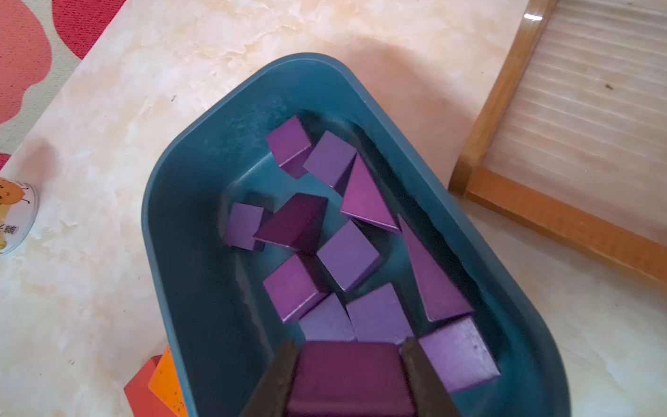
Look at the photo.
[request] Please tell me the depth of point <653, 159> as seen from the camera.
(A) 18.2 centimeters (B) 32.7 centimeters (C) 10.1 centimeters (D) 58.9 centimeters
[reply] A
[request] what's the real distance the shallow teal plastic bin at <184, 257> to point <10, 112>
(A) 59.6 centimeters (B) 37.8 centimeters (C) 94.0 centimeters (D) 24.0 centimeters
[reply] B
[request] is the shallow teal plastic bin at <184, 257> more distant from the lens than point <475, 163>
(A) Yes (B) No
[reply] A
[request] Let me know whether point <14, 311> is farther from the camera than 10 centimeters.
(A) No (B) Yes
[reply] B
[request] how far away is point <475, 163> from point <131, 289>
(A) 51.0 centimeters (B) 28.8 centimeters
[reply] B
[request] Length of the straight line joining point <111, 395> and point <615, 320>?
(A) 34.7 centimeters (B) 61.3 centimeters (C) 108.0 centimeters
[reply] A
